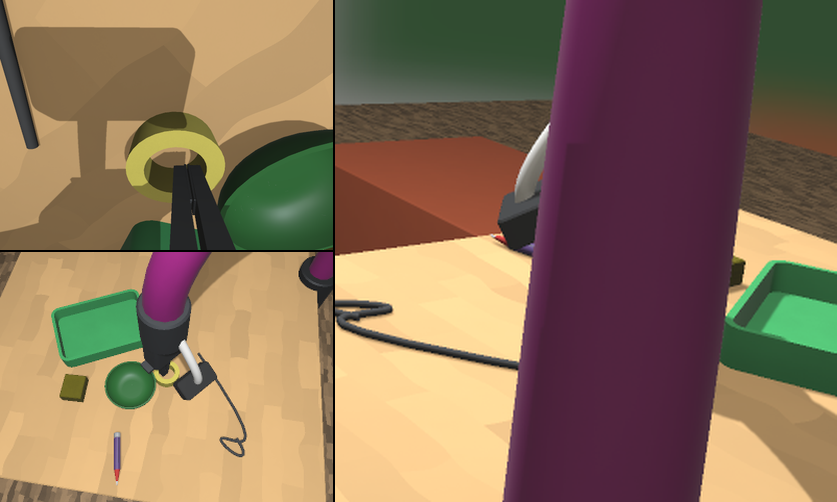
Out of the spot at <118, 156> and the spot at <146, 212>, the one further from the camera is the spot at <146, 212>.
The distance between the lens and the bowl located at <282, 195> is 11.4 cm.
A string stretched from the spot at <50, 230> to the bowl located at <282, 195> would measure 19.5 cm.
The camera is separated from the spot at <52, 204> by 12.2 cm.
Measured from the camera, the spot at <295, 63> is 7.3 cm away.
Of the spot at <320, 61> and the spot at <87, 243>, the lower depth value goes to the spot at <320, 61>.
